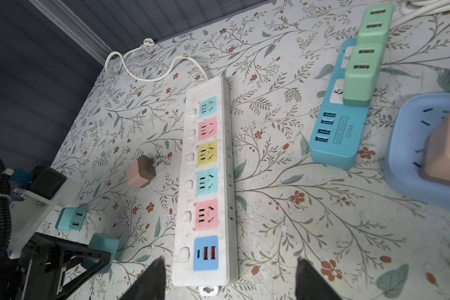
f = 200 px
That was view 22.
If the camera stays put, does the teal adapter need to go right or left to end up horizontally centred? Right.
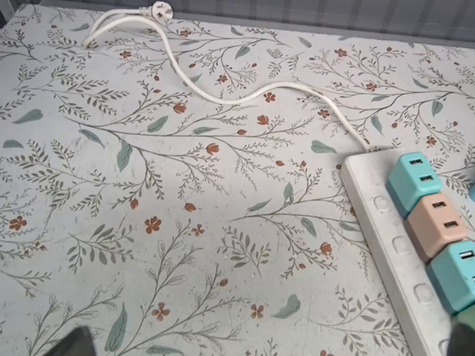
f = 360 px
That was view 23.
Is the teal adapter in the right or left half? Right.
